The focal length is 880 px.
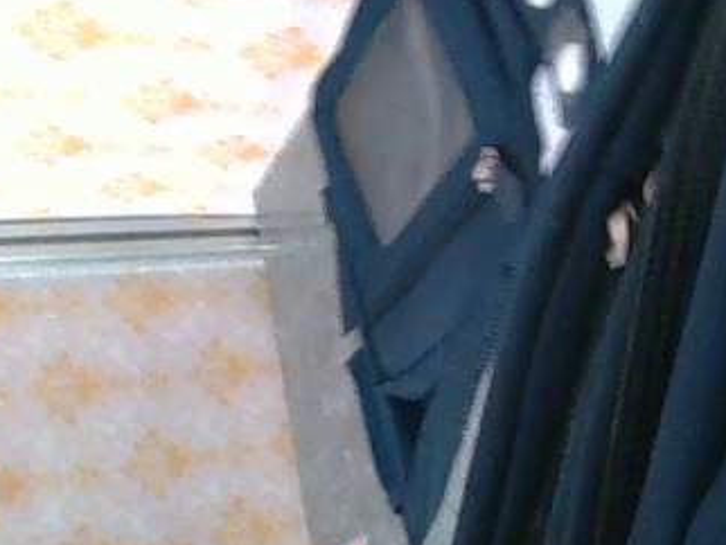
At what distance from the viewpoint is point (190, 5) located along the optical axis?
506 millimetres

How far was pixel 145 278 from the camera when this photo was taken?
31.45 inches

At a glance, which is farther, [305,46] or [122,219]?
[122,219]

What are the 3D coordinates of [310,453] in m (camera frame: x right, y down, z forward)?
(-0.039, 0.139, 0.680)

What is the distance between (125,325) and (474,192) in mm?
543

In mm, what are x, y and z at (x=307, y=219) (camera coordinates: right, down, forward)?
(-38, -37, 645)

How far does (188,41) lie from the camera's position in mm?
541

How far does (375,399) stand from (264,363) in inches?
17.02

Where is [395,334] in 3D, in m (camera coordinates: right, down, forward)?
(0.014, 0.026, 0.364)

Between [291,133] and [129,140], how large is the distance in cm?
11.3

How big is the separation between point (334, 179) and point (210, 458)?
420 mm

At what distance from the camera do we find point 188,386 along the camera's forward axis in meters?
0.783

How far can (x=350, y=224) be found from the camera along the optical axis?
0.404m

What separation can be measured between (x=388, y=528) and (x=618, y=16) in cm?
40.0

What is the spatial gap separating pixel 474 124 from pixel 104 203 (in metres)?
0.516

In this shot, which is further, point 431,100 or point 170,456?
point 170,456

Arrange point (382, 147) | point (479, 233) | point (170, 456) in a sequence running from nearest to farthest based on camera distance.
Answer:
point (479, 233) < point (382, 147) < point (170, 456)

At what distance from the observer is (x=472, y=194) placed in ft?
0.984

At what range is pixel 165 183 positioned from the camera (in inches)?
28.79

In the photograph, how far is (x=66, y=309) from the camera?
769 mm

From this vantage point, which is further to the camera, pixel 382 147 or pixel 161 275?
pixel 161 275

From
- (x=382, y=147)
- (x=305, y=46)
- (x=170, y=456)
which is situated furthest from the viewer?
(x=170, y=456)

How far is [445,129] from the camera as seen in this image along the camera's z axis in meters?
0.322
